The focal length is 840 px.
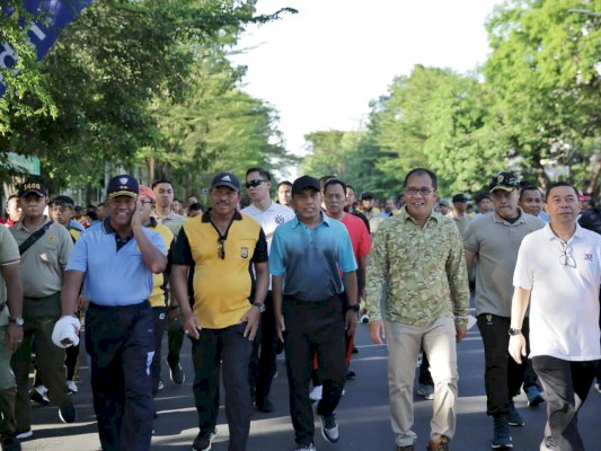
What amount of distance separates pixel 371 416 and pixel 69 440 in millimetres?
2625

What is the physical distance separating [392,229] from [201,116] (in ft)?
84.9

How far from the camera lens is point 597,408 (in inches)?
307

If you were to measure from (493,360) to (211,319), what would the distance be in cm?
230

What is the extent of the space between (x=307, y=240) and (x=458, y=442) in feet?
6.61

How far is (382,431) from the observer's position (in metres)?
7.05

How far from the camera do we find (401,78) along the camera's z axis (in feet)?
249

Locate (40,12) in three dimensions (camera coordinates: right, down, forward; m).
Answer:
(-2.32, -1.90, 7.48)

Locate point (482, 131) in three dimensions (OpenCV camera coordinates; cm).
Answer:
(1008, -523, 4659)

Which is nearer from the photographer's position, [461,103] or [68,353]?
[68,353]

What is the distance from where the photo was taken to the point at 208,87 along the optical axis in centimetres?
3124

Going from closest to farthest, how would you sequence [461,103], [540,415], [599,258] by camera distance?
[599,258]
[540,415]
[461,103]

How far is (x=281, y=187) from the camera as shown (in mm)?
10172

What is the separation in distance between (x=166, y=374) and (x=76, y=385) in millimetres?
1054

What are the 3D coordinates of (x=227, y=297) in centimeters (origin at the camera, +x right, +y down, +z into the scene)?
(-52, 51, 600)

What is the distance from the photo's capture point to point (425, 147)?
5712 centimetres

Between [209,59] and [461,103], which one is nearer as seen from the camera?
[209,59]

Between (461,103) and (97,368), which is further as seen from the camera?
(461,103)

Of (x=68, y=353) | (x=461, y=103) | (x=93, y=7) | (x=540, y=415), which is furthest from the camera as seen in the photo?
(x=461, y=103)

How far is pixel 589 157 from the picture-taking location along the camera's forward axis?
43.7 meters

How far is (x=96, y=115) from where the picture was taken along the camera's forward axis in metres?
14.5

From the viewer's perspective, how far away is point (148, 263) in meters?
5.65

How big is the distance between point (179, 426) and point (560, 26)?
30004 mm
